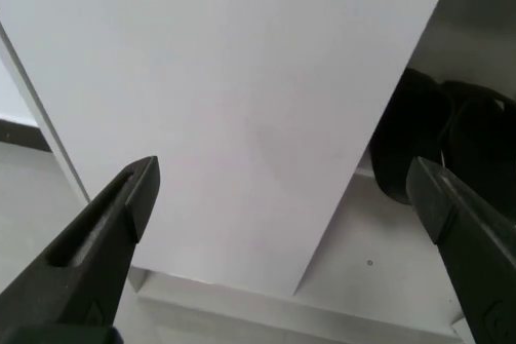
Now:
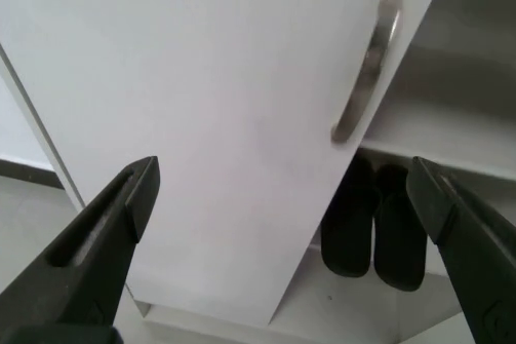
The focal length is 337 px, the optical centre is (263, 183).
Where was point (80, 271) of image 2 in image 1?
on the gripper
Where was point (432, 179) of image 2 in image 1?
on the gripper
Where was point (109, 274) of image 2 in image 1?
on the gripper
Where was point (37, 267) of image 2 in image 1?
on the gripper
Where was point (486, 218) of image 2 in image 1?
on the gripper
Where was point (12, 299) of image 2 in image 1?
on the gripper
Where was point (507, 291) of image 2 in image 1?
on the gripper
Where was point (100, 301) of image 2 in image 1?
on the gripper
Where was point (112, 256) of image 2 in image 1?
on the gripper
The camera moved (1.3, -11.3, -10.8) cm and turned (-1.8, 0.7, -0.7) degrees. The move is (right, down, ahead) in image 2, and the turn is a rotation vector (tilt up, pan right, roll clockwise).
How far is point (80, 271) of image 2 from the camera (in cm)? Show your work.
In image 1: it moves with the camera, so can't triangulate
Depth ≈ 7.3 cm
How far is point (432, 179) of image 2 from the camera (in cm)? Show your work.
In image 1: it moves with the camera, so can't triangulate
Depth ≈ 10.9 cm
